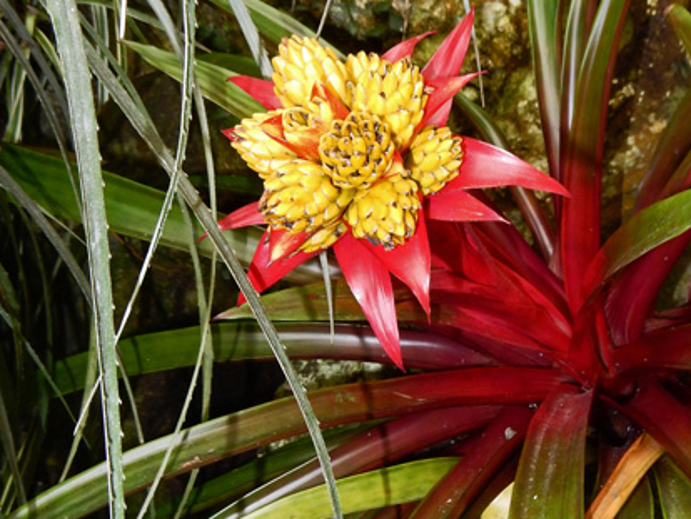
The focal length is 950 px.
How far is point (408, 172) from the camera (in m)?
0.367
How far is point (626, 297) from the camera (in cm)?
55.7
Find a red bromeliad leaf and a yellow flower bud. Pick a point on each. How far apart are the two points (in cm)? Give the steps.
Red bromeliad leaf: at (371, 291), depth ≈ 37.8 cm
Yellow flower bud: at (388, 92), depth ≈ 36.0 cm
Difference in the image plane ≈ 7.6 cm
Depth difference = 37.8 − 36.0 = 1.8 cm
Straight-line distance = √(difference in the image plane² + depth difference²) = √(7.6² + 1.8²) = 7.8 cm
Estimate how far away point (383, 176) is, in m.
0.362
